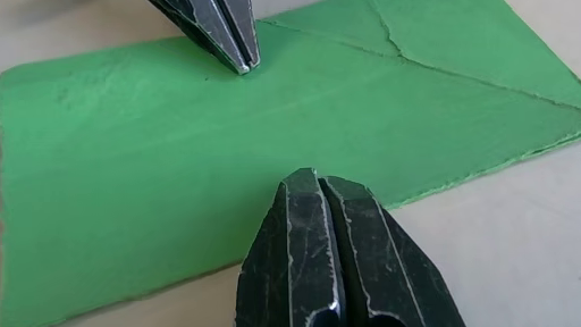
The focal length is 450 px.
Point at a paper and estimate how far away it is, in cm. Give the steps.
Location: (407, 85)
Endpoints: (3, 205), (535, 35)
Apparent span = √((535 - 3)² + (205 - 35)²) = 559 px
Physical span ≈ 15.0 cm
Depth = focal length × physical span / apparent span = 450 × 15.0 / 559 = 12.1 cm
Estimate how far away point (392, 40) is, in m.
0.131
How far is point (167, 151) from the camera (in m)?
0.115
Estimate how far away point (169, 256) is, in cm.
9.8
